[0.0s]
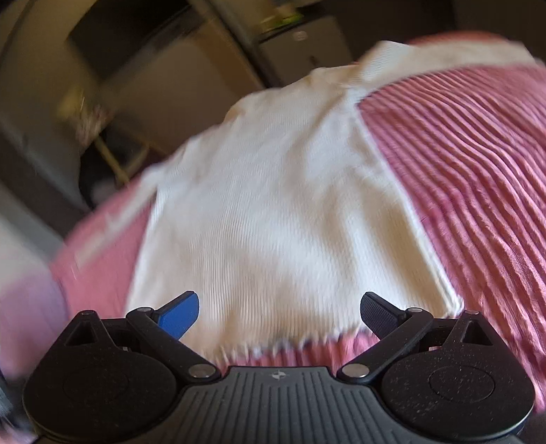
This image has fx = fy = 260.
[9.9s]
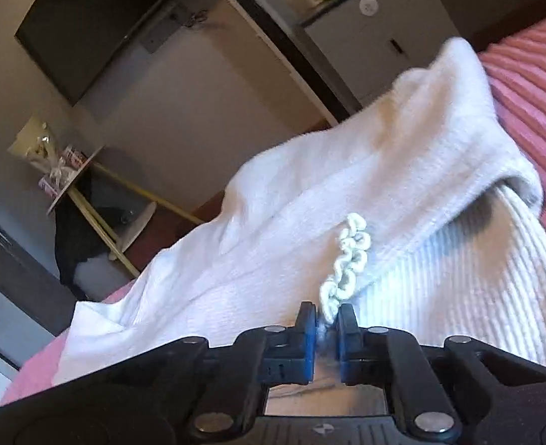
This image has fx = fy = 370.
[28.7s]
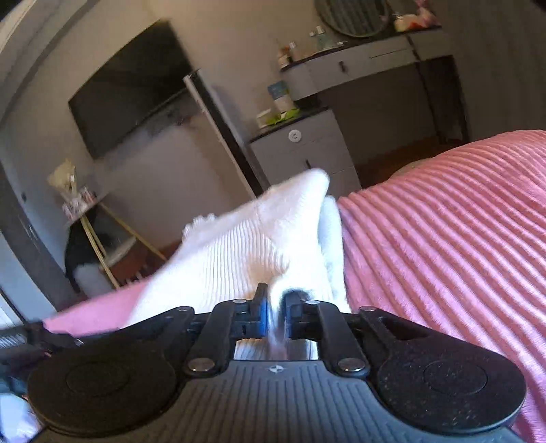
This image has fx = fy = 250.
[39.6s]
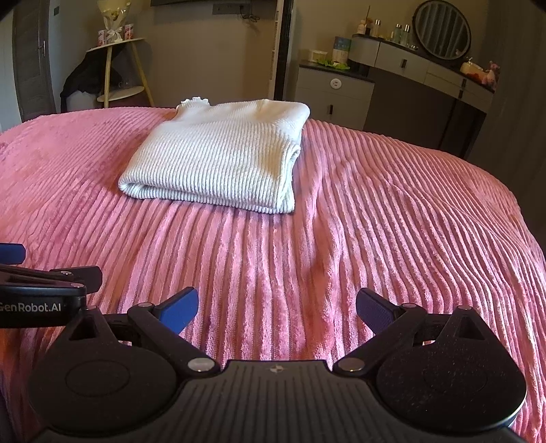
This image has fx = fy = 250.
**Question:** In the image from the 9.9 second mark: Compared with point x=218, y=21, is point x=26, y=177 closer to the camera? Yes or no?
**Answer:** no

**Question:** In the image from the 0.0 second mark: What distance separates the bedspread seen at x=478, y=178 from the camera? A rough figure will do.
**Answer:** 17 centimeters

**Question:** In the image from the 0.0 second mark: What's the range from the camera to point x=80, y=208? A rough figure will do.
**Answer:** 224 centimeters

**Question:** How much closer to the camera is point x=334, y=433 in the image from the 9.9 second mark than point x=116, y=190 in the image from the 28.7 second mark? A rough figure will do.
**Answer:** 159 centimeters

